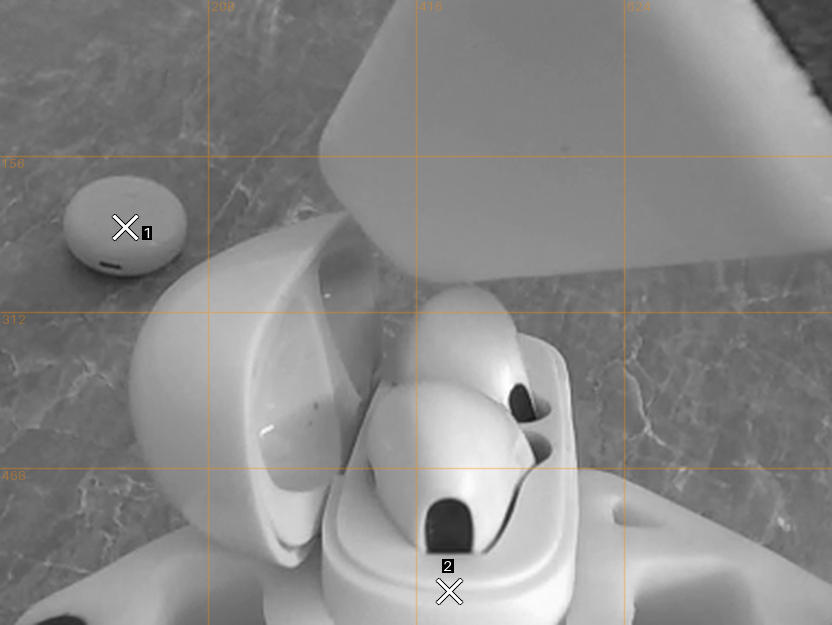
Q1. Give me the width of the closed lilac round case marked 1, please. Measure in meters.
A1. 0.049 meters.

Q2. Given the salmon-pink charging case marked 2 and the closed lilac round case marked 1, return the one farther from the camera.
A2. The closed lilac round case.

